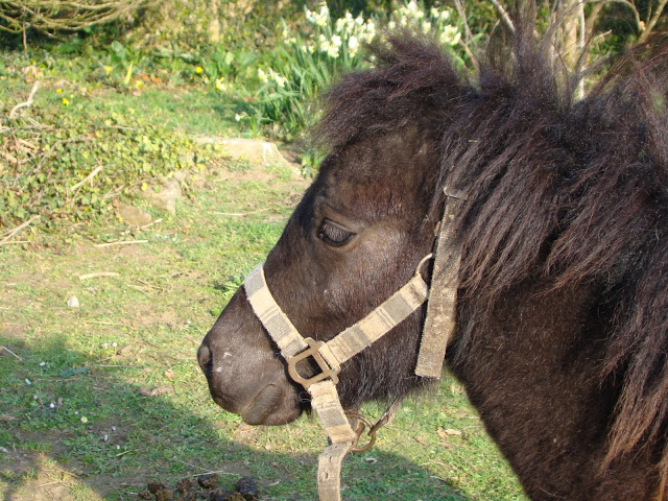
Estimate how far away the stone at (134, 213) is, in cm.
598.4
